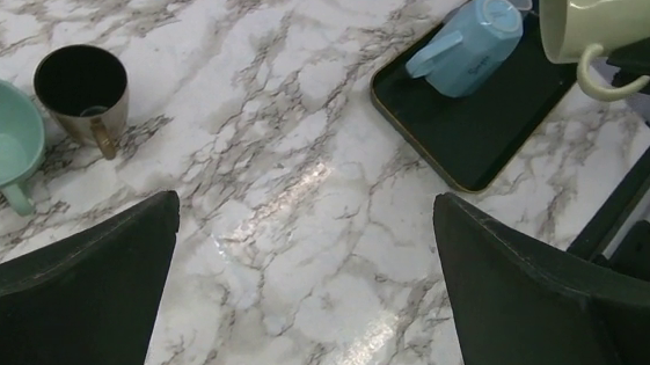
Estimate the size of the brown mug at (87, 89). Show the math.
True size ~ 7.2 cm
Edges: (65, 130), (109, 52)
Size in the image = sqrt((109 - 65)**2 + (130 - 52)**2) = 90 px
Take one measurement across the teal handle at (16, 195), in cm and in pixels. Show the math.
True size ~ 2.6 cm
Edges: (10, 185), (28, 214)
Size in the image = sqrt((28 - 10)**2 + (214 - 185)**2) = 34 px
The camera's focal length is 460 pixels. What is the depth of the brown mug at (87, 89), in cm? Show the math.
Distance = focal length * true size / size in the image = 460 * 7.2 / 90 = 36.8 cm
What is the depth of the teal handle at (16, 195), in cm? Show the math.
Distance = focal length * true size / size in the image = 460 * 2.6 / 34 = 35.2 cm
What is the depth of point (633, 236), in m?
0.564
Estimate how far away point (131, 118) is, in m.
0.442
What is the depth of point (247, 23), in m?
0.525
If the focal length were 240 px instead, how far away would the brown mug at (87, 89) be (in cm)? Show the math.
Distance = focal length * true size / size in the image = 240 * 7.2 / 90 = 19.2 cm
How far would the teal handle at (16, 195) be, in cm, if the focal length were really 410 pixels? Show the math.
Distance = focal length * true size / size in the image = 410 * 2.6 / 34 = 31.4 cm
